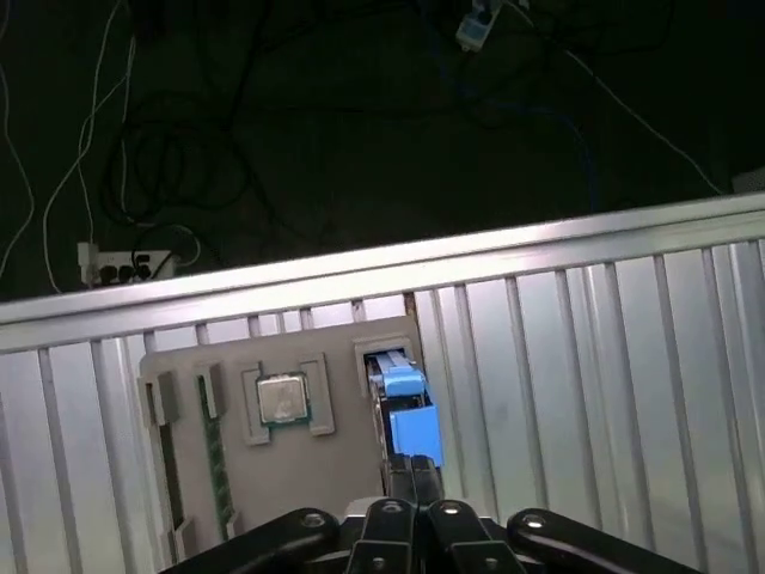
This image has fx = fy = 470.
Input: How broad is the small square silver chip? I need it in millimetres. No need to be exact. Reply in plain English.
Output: My estimate is 33 mm.
